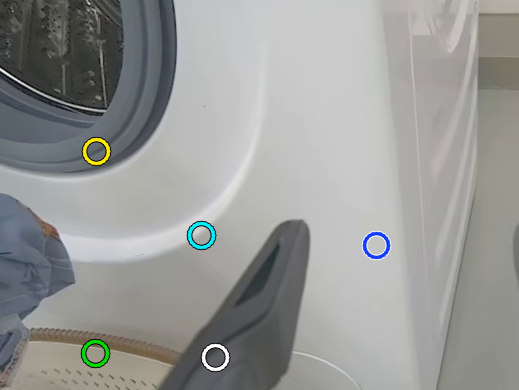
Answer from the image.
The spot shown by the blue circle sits 330mm from the camera.
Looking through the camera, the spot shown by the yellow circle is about 413mm away.
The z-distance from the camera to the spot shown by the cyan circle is 397mm.
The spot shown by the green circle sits 532mm from the camera.
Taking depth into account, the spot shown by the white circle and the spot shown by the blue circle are 267mm apart.
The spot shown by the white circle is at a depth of 75mm.
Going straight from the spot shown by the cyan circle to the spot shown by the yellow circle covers 97mm.
